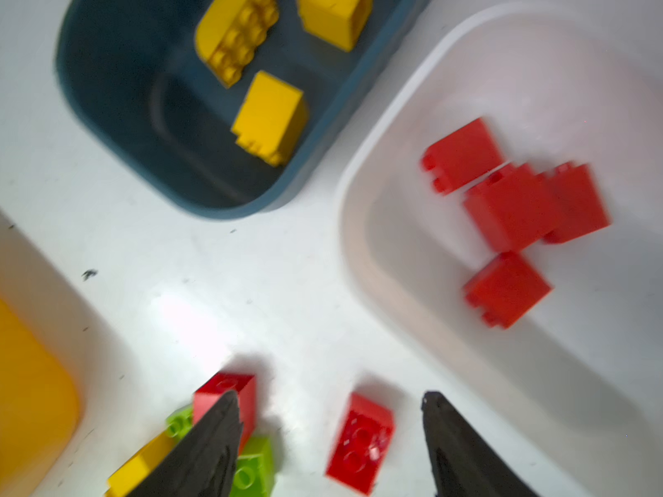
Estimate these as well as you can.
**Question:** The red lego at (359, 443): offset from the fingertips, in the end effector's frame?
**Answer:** 0.024 m to the right, then 0.106 m down, then 0.050 m forward.

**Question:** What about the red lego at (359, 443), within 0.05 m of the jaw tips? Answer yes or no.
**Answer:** No.

